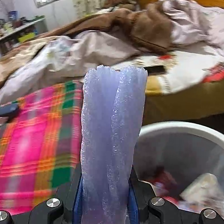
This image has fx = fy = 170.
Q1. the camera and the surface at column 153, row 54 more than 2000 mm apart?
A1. No

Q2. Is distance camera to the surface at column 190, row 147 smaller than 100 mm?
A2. No

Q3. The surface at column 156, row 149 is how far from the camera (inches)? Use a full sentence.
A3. The camera sees the surface at column 156, row 149 at a depth of 11.8 in.

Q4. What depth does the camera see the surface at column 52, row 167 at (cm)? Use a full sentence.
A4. The surface at column 52, row 167 appears at a camera distance of 26.7 cm.

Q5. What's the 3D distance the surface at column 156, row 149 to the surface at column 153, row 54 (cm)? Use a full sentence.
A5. As the crow flies, the surface at column 156, row 149 to the surface at column 153, row 54 is 64.0 cm.

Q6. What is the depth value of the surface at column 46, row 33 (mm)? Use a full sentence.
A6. In camera coordinates, the surface at column 46, row 33 has a depth of 1610 mm.

